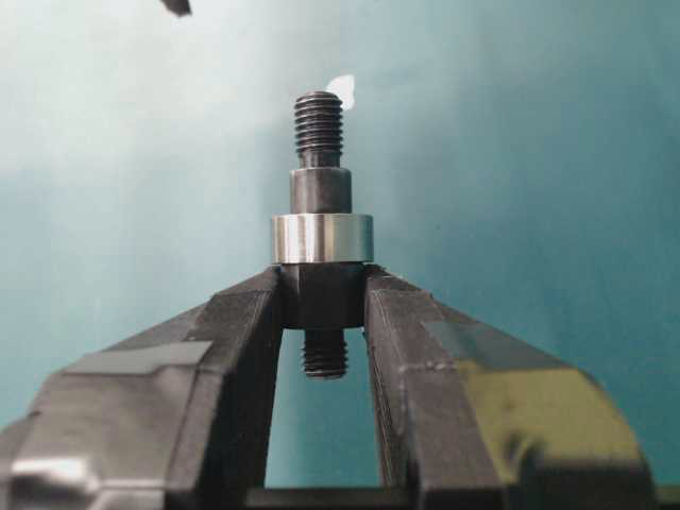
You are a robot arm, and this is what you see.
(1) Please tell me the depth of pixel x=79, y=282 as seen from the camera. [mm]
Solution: 219
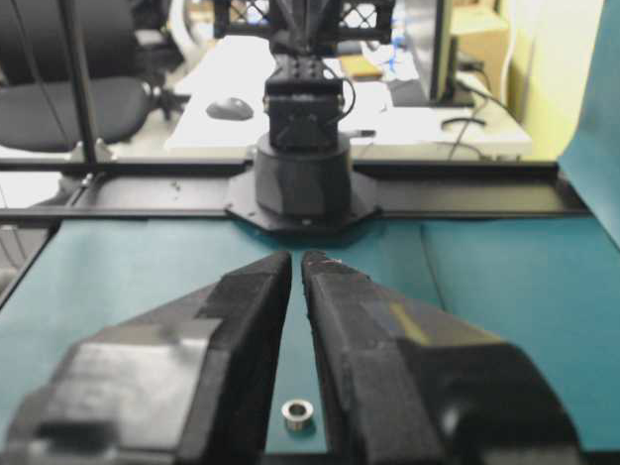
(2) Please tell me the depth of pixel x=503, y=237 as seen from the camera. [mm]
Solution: 610
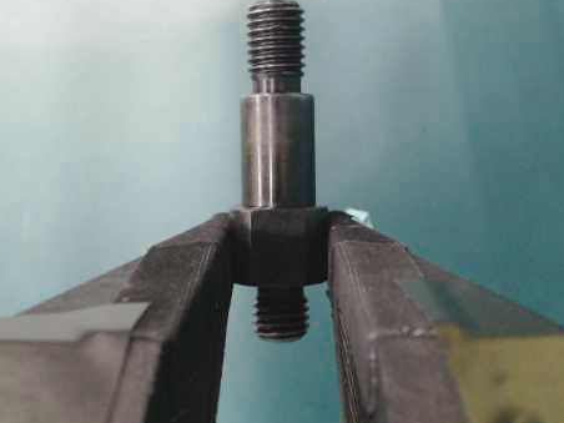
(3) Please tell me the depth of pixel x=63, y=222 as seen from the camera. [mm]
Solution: 219
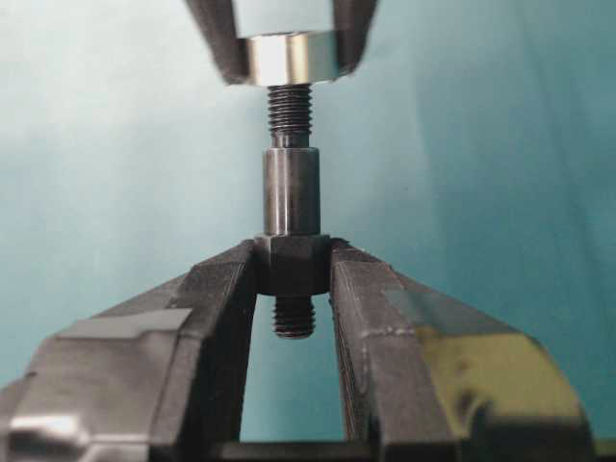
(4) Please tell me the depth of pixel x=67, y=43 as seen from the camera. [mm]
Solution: 253
